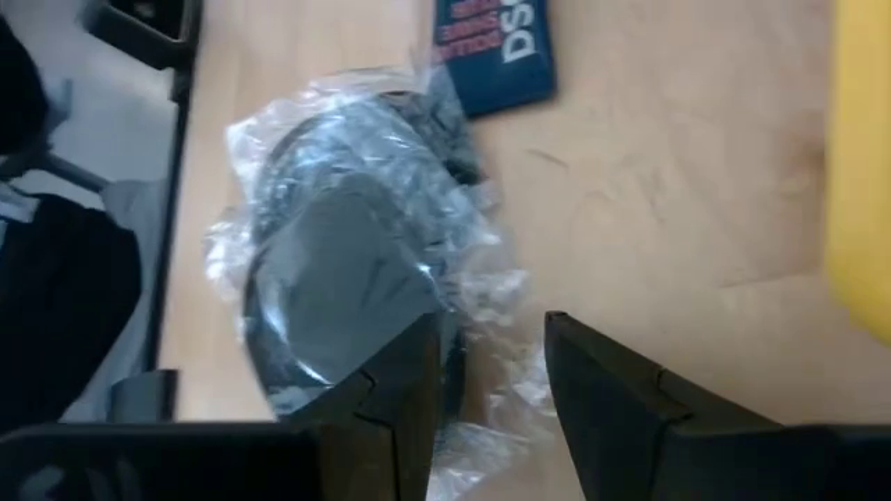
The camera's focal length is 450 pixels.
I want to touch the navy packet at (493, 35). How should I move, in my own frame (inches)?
right by 0.1 inches, up by 2.7 inches, forward by 2.1 inches
